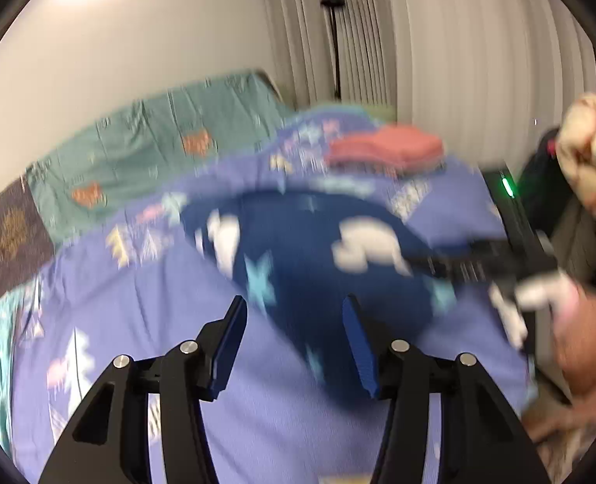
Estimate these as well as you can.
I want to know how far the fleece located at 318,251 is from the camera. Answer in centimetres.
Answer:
22.2
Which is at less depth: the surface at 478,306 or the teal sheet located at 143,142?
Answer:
surface at 478,306
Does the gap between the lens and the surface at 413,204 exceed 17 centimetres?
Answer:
yes
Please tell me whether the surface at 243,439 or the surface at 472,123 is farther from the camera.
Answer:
surface at 472,123
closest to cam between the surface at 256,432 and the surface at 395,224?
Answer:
surface at 256,432
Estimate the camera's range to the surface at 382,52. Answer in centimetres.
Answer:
87.4
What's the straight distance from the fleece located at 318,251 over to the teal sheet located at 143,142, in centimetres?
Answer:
106.9
